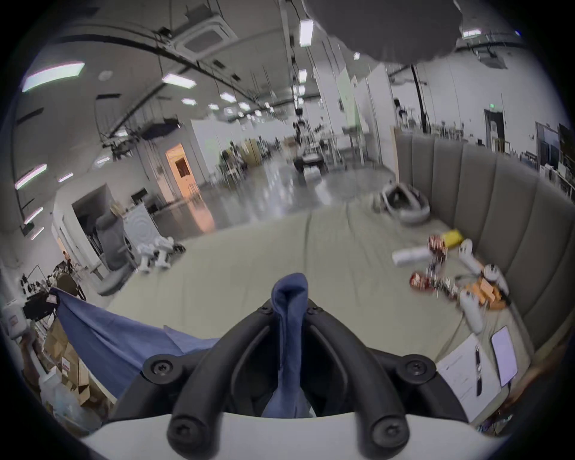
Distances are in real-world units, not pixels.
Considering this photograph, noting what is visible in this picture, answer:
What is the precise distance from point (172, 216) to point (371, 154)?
5835 millimetres

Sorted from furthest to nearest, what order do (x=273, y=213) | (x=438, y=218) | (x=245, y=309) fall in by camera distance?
(x=273, y=213) → (x=438, y=218) → (x=245, y=309)

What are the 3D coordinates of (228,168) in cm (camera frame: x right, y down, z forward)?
(-223.8, -234.7, 598.1)

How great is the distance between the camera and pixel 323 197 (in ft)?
8.025

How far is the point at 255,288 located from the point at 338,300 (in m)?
0.292

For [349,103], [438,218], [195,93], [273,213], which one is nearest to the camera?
[438,218]

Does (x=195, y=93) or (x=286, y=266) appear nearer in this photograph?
(x=286, y=266)

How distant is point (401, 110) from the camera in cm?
302.5

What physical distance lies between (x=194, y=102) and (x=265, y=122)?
346.0 cm

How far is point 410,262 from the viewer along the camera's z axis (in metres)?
0.470

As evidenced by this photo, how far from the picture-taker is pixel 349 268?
54.2 centimetres

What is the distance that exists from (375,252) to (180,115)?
8.579 metres

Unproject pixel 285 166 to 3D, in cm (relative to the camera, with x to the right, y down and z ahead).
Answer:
(-7.3, -214.3, 542.3)

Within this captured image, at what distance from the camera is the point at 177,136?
564.8 centimetres

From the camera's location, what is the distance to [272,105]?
6212 mm

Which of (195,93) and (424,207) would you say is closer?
(424,207)

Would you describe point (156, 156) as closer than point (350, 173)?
No

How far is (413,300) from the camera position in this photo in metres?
0.363

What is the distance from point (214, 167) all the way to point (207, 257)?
6.903m

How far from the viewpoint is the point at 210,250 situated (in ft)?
3.003

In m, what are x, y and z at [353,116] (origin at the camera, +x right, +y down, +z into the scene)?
(1.414, -2.461, 2.973)

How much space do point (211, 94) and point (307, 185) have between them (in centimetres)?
673.7

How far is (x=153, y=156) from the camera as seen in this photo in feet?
18.192
